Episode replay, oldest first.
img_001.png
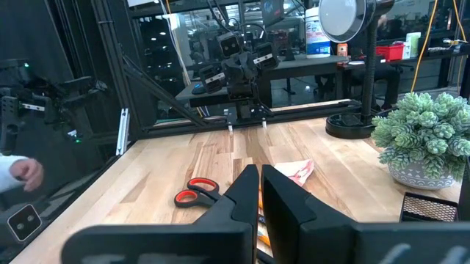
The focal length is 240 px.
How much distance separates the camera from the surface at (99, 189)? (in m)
~0.490 m
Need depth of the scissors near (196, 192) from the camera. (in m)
~0.411 m
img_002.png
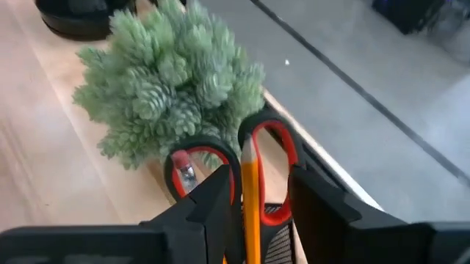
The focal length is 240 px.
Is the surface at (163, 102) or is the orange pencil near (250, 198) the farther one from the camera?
The surface at (163, 102)
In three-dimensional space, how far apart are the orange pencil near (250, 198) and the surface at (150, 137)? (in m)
~0.089 m
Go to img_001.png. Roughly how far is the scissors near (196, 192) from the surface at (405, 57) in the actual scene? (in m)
~2.402 m
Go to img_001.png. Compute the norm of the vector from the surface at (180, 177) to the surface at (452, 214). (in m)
~0.441 m
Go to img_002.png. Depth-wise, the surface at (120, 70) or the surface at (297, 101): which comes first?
The surface at (120, 70)
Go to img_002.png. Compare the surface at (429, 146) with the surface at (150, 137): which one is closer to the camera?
The surface at (150, 137)
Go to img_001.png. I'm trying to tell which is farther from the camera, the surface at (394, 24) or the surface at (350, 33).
The surface at (394, 24)
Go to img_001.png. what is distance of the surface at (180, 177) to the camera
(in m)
~0.497 m
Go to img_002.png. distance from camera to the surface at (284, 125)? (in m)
~0.119 m
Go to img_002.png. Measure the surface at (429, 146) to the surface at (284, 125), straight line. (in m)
~1.831 m
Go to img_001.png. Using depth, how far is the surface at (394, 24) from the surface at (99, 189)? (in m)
~3.375 m
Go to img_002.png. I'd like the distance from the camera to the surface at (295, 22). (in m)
~1.994 m
